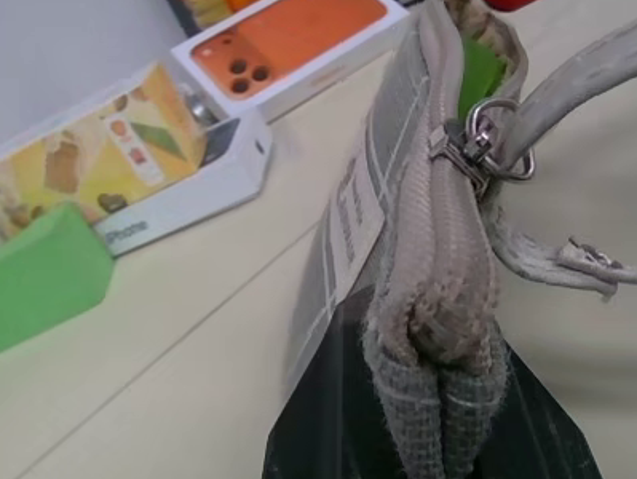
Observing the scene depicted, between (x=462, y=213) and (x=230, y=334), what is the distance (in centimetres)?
21.0

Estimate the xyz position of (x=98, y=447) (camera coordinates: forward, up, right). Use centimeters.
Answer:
(24.4, -8.1, -8.5)

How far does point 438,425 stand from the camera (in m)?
0.06

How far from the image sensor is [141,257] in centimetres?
39.9

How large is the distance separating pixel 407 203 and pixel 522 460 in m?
0.03

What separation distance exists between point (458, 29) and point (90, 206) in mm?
325

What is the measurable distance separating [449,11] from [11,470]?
24.6 cm

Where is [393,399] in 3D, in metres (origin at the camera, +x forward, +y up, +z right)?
(0.061, -0.016, 0.007)

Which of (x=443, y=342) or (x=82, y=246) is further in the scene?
(x=82, y=246)

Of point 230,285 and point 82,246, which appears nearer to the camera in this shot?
point 230,285

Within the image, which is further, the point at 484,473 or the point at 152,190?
the point at 152,190

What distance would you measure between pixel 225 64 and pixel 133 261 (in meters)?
0.20

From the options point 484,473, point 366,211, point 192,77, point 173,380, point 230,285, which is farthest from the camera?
point 192,77

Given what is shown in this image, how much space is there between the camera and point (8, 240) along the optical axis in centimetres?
37.7

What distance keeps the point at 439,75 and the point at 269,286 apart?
0.656 ft

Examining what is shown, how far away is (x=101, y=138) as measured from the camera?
0.38 meters

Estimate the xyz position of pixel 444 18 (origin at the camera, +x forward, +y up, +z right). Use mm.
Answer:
(118, 41, 23)

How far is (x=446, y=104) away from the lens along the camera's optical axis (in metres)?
0.09

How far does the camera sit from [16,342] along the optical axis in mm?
372

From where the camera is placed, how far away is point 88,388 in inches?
11.41

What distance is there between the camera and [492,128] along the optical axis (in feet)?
0.26

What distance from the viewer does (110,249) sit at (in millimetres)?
409

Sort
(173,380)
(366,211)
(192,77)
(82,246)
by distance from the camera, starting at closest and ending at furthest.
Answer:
1. (366,211)
2. (173,380)
3. (82,246)
4. (192,77)
